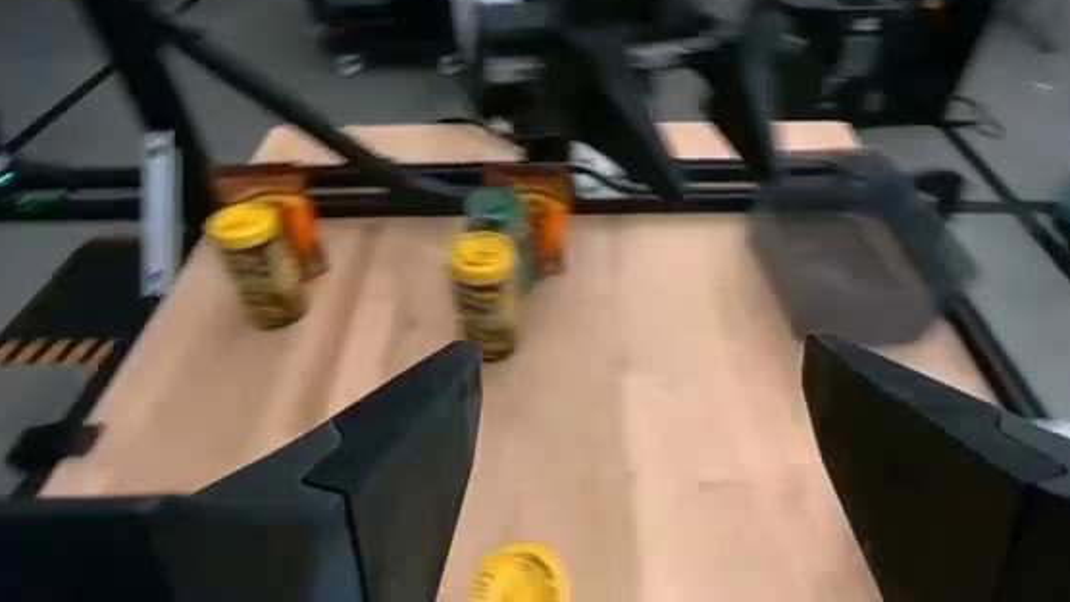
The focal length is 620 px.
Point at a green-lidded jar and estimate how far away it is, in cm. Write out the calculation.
Pixel: (495, 214)
Edge pixels: (474, 191), (532, 257)
Size in the image = √((532 − 474)² + (257 − 191)²) = 88 px
Physical size ≈ 7.7 cm
Depth = focal length × physical size / size in the image = 620 × 7.7 / 88 = 54.2 cm
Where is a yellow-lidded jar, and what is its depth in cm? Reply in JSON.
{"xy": [243, 227], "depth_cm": 48.4}
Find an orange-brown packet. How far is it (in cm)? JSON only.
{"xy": [249, 181], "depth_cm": 53.2}
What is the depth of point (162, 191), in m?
0.587
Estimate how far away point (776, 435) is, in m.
0.474
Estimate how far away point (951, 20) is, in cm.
225.1
